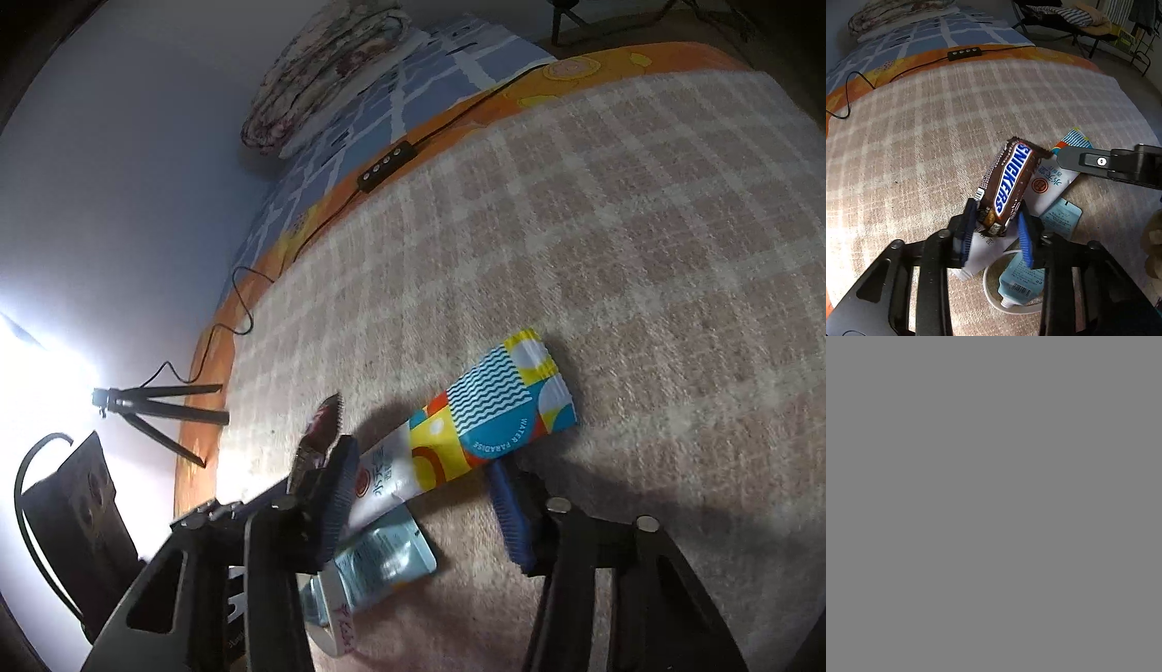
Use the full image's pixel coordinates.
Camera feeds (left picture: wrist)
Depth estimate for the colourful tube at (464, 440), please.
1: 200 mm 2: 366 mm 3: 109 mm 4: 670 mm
3
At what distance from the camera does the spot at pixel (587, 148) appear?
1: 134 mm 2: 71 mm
1
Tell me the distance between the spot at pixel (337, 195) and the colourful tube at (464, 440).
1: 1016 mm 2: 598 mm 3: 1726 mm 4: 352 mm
4
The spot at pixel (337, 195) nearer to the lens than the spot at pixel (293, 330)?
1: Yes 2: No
2
